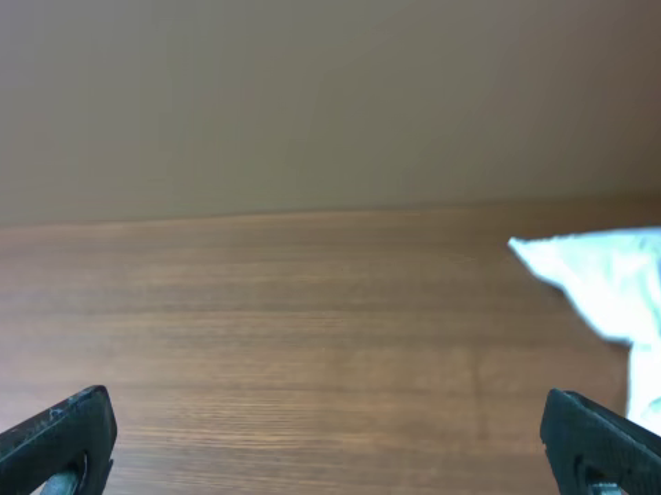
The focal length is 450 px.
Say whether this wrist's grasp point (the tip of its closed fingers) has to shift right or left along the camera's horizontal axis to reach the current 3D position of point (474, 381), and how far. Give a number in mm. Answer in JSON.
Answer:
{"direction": "right", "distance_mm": 105}

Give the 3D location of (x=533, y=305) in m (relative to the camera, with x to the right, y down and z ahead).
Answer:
(0.183, 0.053, 0.398)

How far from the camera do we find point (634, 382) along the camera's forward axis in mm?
307

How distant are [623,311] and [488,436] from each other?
0.178m

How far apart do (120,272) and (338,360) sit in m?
0.306

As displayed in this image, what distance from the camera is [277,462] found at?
28.4 cm

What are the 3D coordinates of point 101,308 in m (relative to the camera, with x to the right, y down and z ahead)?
(-0.235, 0.063, 0.461)

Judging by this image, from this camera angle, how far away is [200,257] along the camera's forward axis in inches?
21.15

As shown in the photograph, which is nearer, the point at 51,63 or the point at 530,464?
the point at 530,464

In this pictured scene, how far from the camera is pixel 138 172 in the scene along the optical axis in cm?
61.7

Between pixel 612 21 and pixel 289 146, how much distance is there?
0.391 meters

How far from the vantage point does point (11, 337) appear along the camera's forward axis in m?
0.432

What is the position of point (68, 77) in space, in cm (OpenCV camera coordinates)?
(-32.7, -21.2, 55.8)

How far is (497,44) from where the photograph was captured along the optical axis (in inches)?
19.54

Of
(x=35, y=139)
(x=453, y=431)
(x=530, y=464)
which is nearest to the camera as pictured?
(x=530, y=464)

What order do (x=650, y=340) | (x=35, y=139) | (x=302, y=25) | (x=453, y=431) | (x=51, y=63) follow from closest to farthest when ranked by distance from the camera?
(x=453, y=431) < (x=650, y=340) < (x=302, y=25) < (x=51, y=63) < (x=35, y=139)

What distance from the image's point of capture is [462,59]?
0.507 meters

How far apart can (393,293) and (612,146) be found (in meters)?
0.353

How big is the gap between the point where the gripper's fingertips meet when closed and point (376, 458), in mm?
212

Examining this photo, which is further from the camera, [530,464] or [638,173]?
[638,173]

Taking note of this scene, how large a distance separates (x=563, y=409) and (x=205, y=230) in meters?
0.561

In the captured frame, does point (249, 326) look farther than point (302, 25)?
No

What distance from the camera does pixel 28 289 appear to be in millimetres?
510

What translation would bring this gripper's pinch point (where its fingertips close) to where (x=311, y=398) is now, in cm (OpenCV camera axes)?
(-1.5, 7.6, 23.4)

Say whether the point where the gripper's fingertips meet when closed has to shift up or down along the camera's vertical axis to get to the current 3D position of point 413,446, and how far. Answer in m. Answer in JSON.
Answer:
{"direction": "down", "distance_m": 0.093}

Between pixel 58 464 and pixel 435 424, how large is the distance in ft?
0.868

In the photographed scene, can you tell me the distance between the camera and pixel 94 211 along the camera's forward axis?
65.5 centimetres
